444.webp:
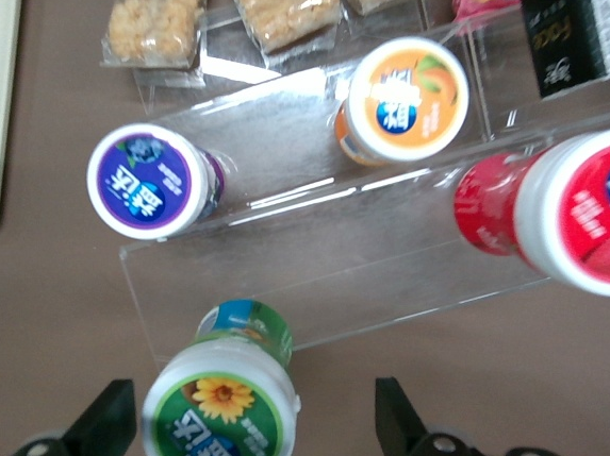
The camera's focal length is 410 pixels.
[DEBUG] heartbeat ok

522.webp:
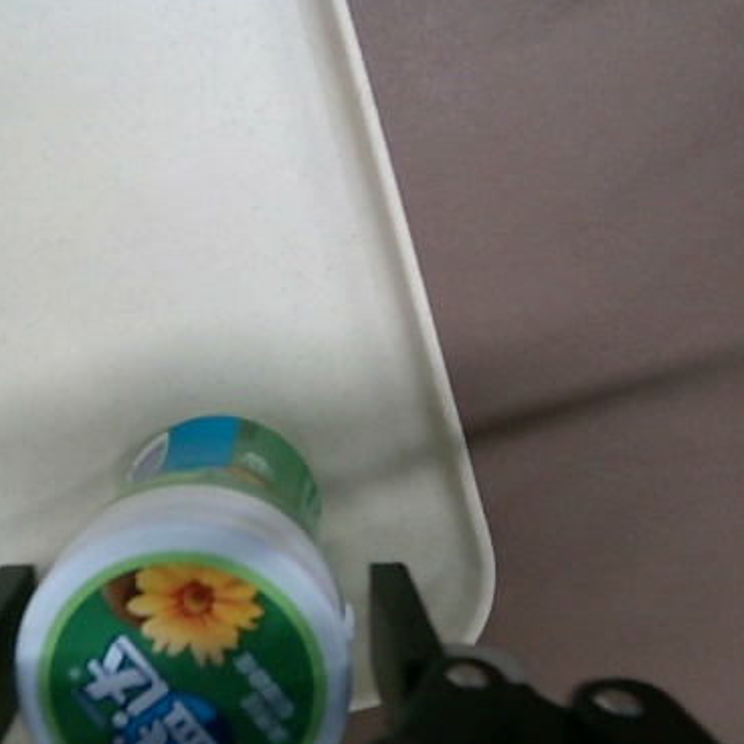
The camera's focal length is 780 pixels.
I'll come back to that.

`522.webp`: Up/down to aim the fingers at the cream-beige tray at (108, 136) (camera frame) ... up
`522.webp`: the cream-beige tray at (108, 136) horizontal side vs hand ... left
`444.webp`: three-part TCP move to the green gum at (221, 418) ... left by 1.1 centimetres / down by 0.4 centimetres / back by 1.7 centimetres
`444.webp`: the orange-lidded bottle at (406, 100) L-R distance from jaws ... right by 6.5 centimetres
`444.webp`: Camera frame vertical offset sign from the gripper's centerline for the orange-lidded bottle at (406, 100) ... up
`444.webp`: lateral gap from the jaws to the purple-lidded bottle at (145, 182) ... left by 5.6 centimetres
